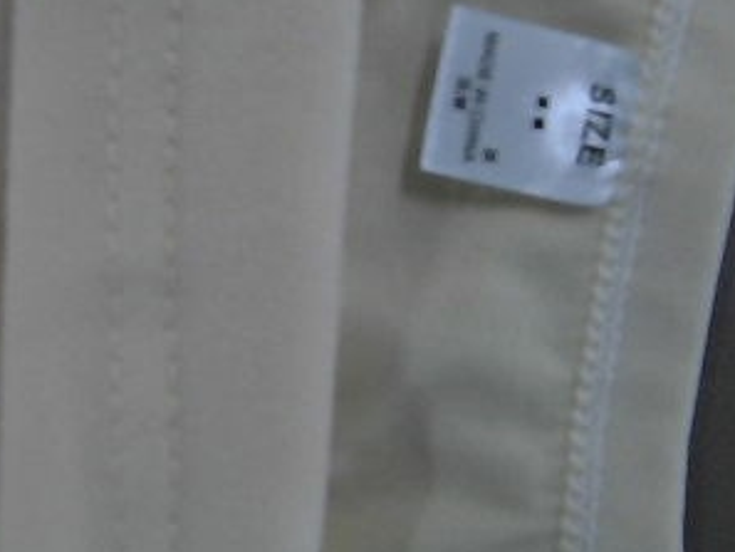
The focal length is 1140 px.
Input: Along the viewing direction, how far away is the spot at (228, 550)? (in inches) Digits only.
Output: 5.4
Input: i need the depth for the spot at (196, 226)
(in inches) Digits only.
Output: 5.4
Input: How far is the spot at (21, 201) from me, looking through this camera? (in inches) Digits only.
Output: 5.3
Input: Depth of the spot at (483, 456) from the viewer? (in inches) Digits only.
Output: 5.7
